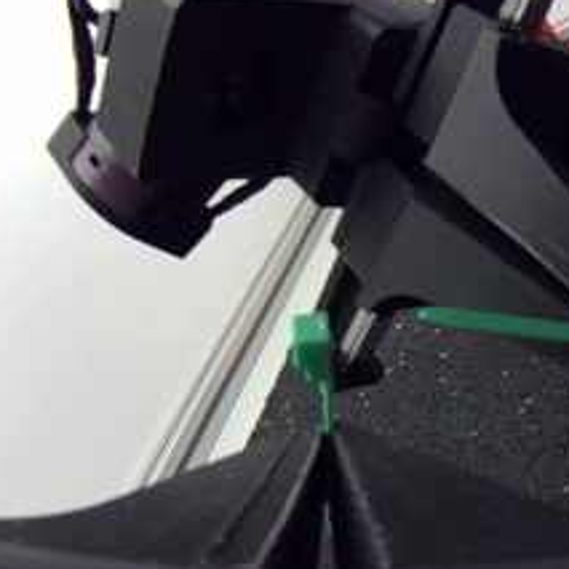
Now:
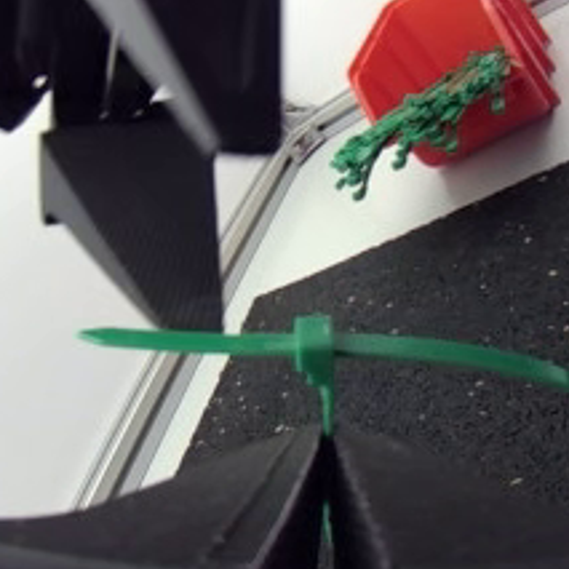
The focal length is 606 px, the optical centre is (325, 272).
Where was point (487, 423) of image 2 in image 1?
[538, 437]
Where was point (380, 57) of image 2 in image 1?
hidden
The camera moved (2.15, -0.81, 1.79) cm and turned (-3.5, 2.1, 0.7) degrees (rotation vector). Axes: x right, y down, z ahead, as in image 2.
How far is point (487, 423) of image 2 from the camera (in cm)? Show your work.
In image 1: (538, 437)
Lens distortion: too large to triangulate
Depth ≈ 28.8 cm
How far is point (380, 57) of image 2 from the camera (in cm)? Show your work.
In image 1: hidden, so can't triangulate
Depth ≈ 55.9 cm
